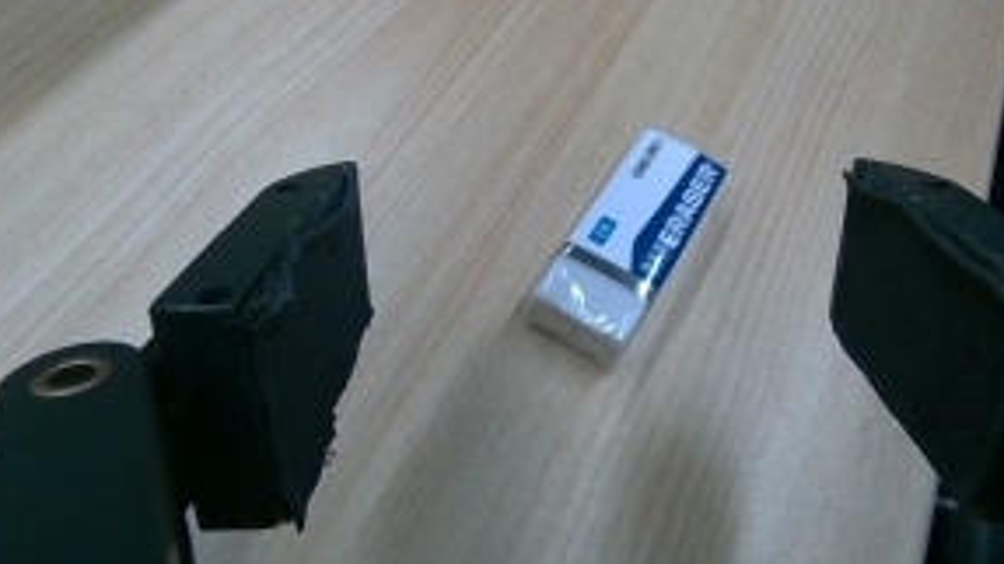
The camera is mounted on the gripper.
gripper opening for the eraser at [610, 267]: 17 mm
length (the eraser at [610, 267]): 42 mm
